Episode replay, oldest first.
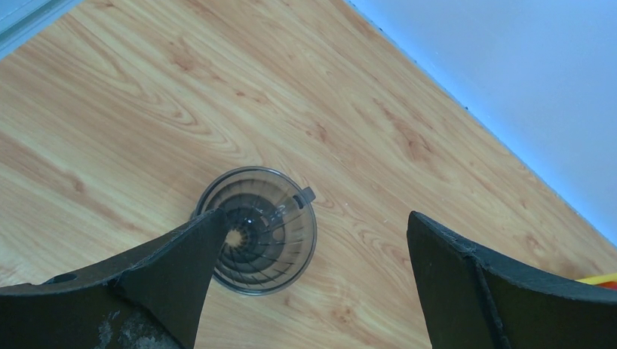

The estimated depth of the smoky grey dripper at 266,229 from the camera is 32.3 cm.
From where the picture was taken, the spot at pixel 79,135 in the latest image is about 30.0 cm away.
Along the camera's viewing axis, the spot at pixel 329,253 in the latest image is 38.4 cm out.
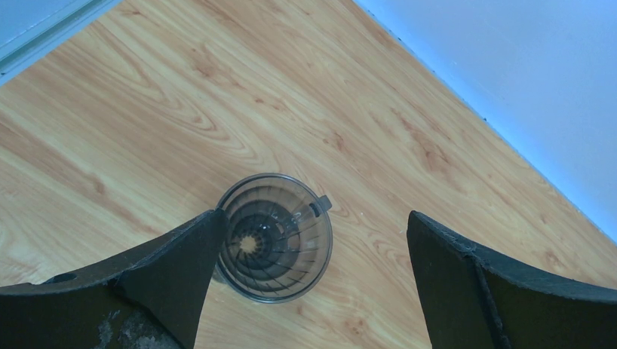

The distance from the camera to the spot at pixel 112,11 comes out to 34.7 cm.
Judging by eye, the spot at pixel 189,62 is 36.8 cm from the camera.
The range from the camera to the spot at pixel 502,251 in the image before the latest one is 53.6 cm.
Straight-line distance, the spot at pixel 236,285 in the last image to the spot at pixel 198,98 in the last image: 21.5 cm.
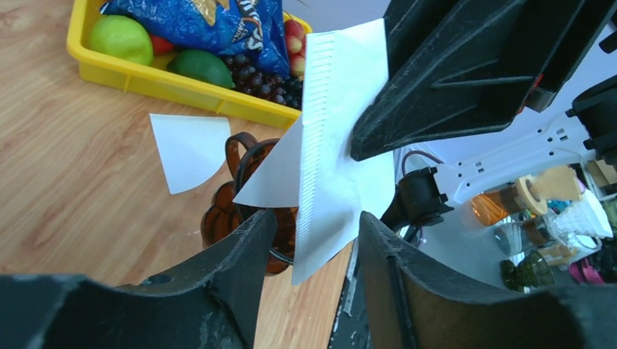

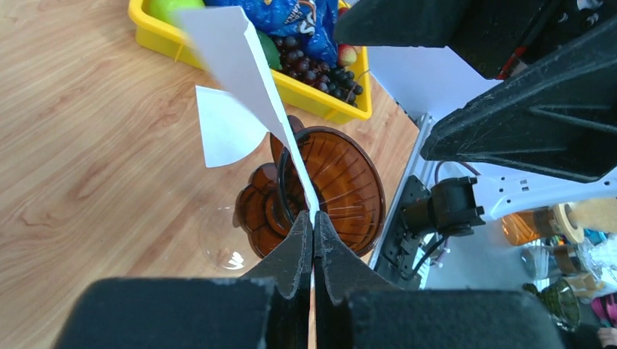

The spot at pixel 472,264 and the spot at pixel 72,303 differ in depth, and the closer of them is the spot at pixel 72,303.
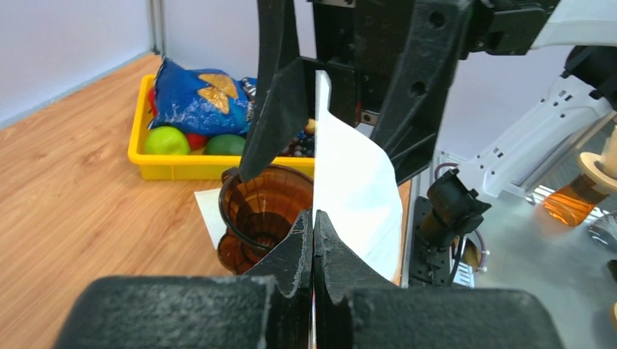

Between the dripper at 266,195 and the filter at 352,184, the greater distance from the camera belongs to the dripper.
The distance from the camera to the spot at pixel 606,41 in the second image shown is 43.8 cm.
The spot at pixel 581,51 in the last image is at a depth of 39.5 cm.
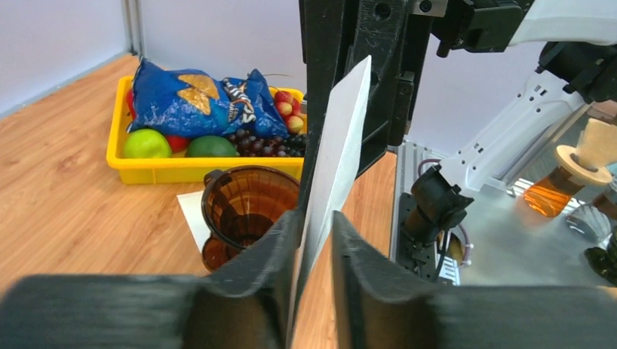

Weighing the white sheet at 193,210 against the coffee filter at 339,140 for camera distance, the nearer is the coffee filter.
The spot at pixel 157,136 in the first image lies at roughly 33.2 cm from the camera.
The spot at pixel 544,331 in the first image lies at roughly 5.9 cm from the camera.
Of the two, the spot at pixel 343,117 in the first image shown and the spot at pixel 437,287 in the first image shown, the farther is the spot at pixel 343,117 in the first image shown.
